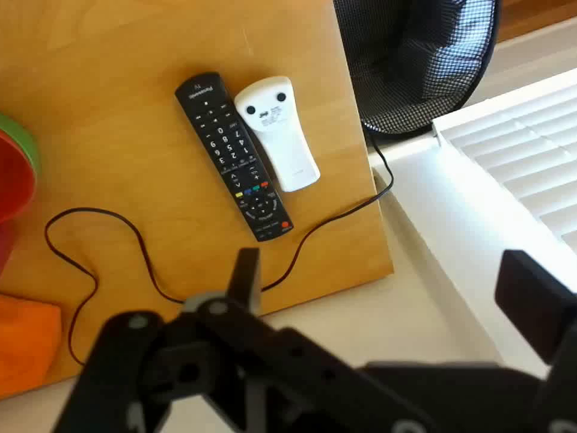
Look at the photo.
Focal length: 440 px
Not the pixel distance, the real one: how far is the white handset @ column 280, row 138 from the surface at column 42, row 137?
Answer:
25.5 centimeters
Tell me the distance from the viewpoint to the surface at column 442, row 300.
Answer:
58.7 centimeters
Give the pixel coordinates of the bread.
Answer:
Not in frame
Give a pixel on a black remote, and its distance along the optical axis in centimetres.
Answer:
column 235, row 158, 48.7 centimeters
